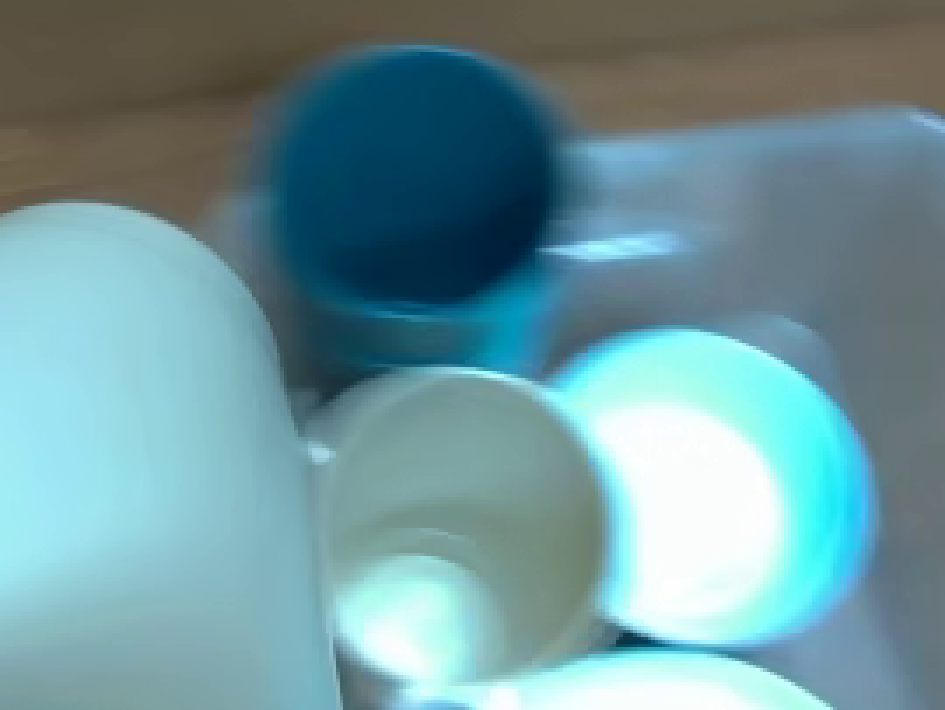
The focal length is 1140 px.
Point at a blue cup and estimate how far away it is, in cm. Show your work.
Location: (414, 173)
Edge pixels: (407, 46), (420, 364)
Size in pixels = √((420 - 407)² + (364 - 46)²) = 318 px
Physical size ≈ 9.3 cm
Distance from the camera = focal length × physical size / size in pixels = 1140 × 9.3 / 318 = 33.3 cm
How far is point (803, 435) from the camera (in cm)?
44.1
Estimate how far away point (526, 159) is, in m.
0.339
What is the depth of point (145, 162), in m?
0.569
